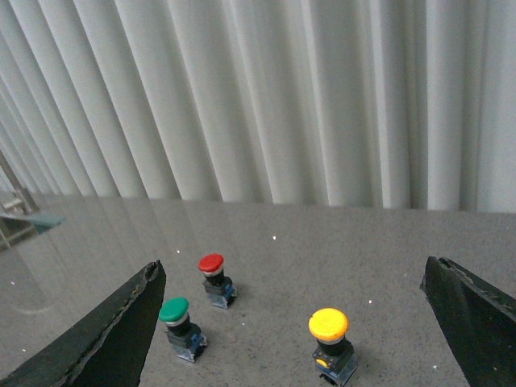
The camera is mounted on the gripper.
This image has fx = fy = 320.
Input: how far forward along the tool axis is the yellow button near (x=330, y=339) relative to the finger tips
[cm]
Output: 12.2
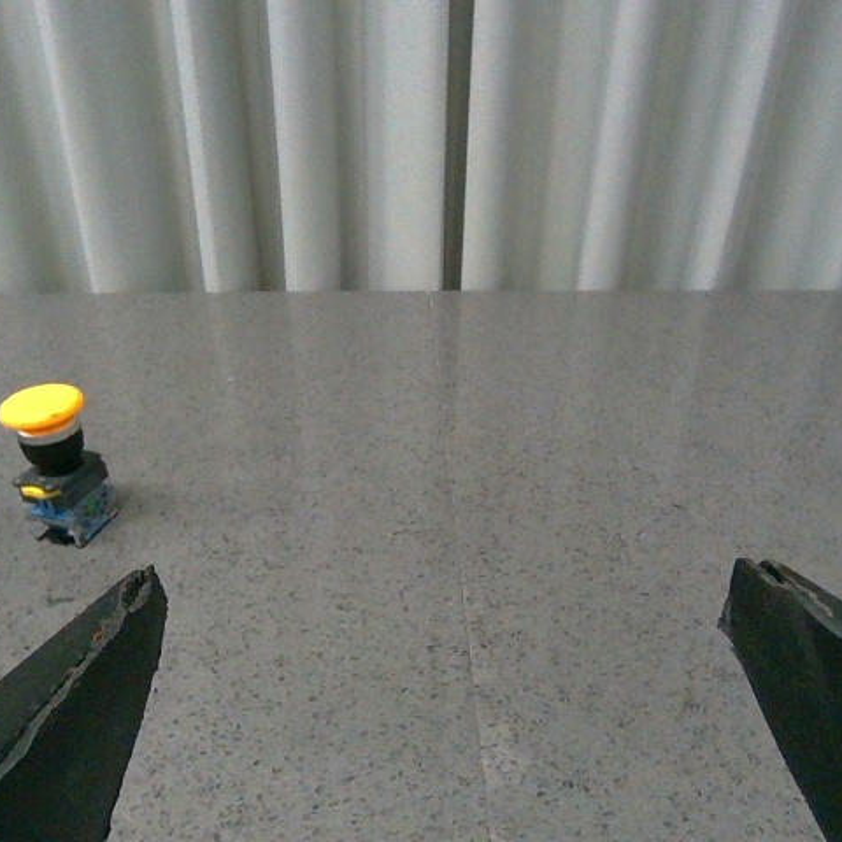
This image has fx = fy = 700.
Input: how far forward along the tool axis is the yellow button near (x=55, y=460) relative to the finger tips
[cm]
Output: 20.4
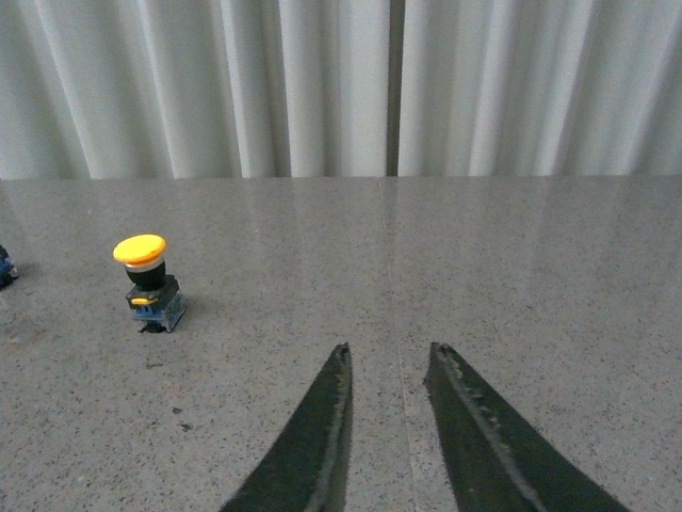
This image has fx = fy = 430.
Input: how far forward along the tool axis is the yellow button near (x=147, y=280) relative to the finger tips
[cm]
Output: 20.2
